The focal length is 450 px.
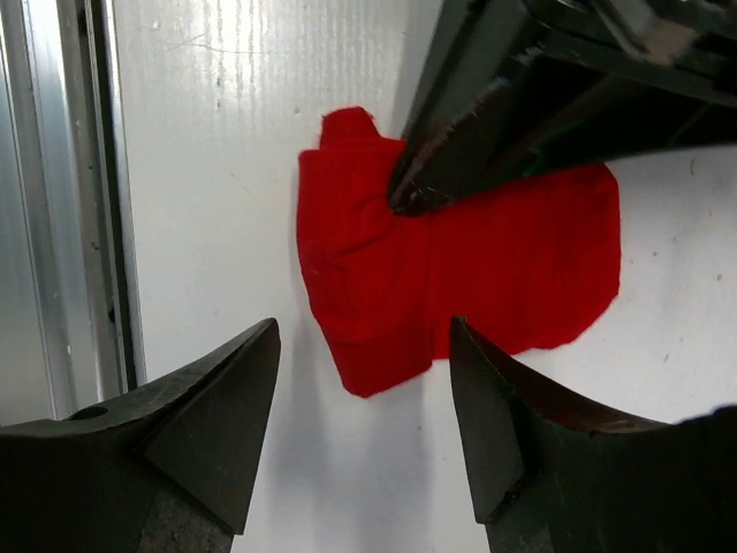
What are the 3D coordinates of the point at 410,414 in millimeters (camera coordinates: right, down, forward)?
(14, 59, 190)

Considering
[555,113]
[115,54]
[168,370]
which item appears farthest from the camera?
[168,370]

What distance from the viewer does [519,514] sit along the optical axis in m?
0.074

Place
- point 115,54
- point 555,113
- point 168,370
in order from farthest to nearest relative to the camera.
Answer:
point 168,370 > point 115,54 > point 555,113

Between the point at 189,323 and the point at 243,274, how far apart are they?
1.14 inches

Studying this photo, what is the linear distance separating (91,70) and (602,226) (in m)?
0.191

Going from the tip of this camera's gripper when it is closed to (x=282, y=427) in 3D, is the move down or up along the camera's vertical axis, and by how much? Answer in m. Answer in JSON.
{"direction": "down", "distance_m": 0.045}

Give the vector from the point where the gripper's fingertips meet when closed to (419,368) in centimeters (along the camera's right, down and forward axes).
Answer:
(2.1, 1.6, 1.7)

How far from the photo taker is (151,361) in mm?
177

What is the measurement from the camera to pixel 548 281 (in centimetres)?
17.2

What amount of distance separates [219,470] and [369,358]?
0.070 metres

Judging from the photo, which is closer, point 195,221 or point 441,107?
point 441,107

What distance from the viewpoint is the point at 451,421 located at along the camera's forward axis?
0.631 feet

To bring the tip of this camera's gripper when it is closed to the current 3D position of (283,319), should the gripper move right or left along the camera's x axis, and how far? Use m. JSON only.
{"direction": "left", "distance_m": 0.031}

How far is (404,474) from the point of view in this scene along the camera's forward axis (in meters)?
0.196

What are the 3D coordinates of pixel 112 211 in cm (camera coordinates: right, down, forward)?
(-9.7, -2.3, 16.5)

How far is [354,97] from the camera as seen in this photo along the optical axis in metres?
0.162

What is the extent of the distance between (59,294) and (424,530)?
18.1 centimetres

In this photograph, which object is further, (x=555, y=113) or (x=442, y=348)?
(x=442, y=348)

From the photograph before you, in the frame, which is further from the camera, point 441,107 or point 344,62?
point 344,62

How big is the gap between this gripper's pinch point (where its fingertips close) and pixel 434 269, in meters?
0.039

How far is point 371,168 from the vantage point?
0.146 meters

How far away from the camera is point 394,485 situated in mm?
197

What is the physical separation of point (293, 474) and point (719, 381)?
191 mm

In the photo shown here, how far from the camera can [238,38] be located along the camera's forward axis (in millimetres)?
155

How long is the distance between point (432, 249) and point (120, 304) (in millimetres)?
121

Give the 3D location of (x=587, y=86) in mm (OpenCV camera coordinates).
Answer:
(49, -43, 104)
